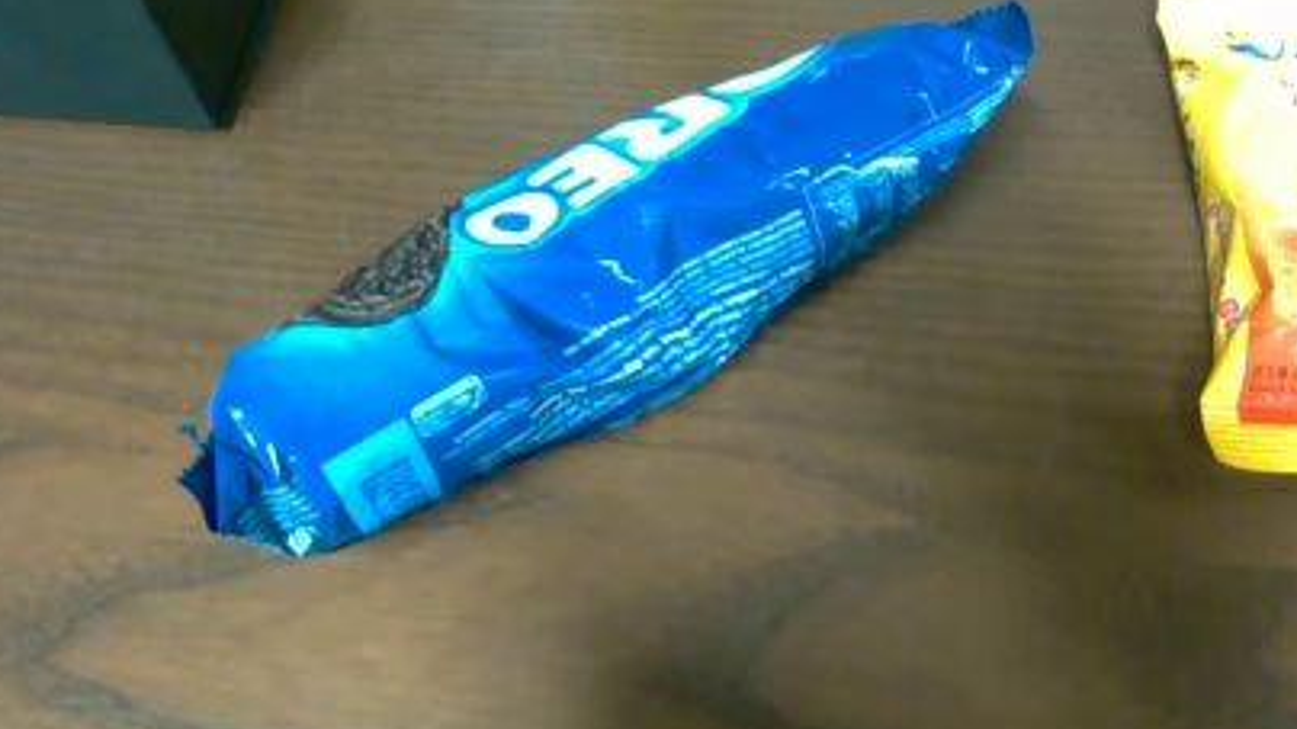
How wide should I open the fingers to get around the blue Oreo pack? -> approx. 52 mm
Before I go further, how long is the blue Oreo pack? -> approx. 172 mm
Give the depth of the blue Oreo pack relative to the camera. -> approx. 192 mm
